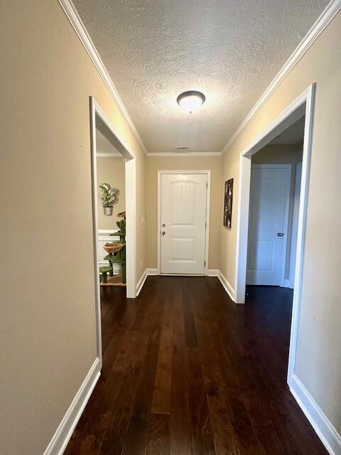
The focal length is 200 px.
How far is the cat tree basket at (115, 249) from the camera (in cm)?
327.9
